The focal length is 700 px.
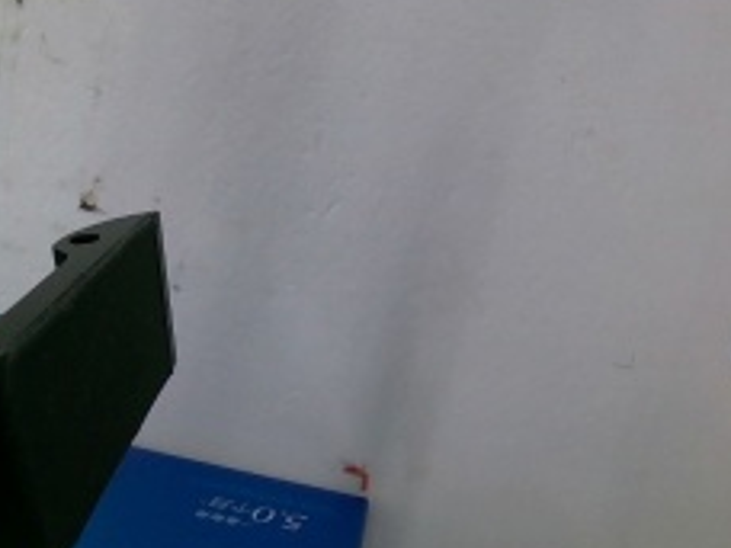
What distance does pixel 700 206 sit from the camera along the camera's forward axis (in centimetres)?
23.3

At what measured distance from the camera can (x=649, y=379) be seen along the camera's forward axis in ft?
0.792

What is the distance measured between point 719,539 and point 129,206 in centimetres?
24.1

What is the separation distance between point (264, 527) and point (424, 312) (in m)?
0.087

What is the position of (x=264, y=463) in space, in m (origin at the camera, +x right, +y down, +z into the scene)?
(-0.036, 0.068, 0.257)

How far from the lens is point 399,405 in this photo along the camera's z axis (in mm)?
250

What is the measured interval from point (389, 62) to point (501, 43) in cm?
3.9

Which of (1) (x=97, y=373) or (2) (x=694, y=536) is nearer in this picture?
(1) (x=97, y=373)

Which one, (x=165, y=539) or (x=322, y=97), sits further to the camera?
(x=322, y=97)

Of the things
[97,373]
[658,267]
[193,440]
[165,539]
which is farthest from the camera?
[193,440]

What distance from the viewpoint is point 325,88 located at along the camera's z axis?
0.783ft

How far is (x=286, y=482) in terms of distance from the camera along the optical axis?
0.256 metres

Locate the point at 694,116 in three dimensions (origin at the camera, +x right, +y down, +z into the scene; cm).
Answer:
(11.2, -5.3, 22.9)

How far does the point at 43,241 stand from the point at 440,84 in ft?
0.499

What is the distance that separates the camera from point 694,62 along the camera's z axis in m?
0.227

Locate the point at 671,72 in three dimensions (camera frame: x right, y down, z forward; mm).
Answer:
(104, -69, 228)

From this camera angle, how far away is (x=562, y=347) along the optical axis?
0.243 m

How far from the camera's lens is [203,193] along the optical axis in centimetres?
24.7

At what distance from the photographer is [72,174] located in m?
0.250

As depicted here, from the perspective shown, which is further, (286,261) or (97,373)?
(286,261)

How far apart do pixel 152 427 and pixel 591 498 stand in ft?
0.524

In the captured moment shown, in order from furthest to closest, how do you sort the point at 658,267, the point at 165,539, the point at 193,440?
1. the point at 193,440
2. the point at 658,267
3. the point at 165,539

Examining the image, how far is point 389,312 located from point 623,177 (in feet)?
0.306
